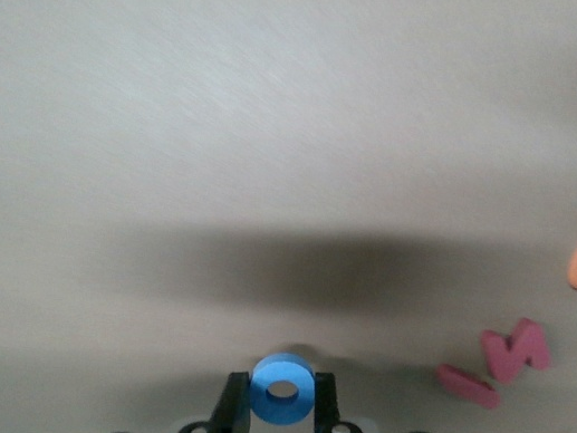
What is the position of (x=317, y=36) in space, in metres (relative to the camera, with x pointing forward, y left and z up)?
(0.167, -0.011, 0.069)

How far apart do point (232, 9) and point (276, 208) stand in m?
0.077

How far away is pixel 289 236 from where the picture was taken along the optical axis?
0.175 meters

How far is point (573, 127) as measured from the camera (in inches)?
6.72

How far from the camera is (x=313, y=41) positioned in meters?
0.167

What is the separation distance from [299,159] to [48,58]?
102mm

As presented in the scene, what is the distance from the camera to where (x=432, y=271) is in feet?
0.581

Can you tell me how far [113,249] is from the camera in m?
0.176

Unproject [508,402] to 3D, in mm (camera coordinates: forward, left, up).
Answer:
(184, -98, -83)

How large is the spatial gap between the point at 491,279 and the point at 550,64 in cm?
8.9

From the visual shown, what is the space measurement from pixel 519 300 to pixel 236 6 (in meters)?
0.165

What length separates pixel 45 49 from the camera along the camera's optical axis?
6.60 inches

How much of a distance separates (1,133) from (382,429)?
0.197m

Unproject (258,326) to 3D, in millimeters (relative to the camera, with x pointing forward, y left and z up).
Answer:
(179, 12, -46)

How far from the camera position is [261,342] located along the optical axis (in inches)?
7.09

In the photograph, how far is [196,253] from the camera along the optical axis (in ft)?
0.578

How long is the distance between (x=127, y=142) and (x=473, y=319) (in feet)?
0.522

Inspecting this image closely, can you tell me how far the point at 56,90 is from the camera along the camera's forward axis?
169mm
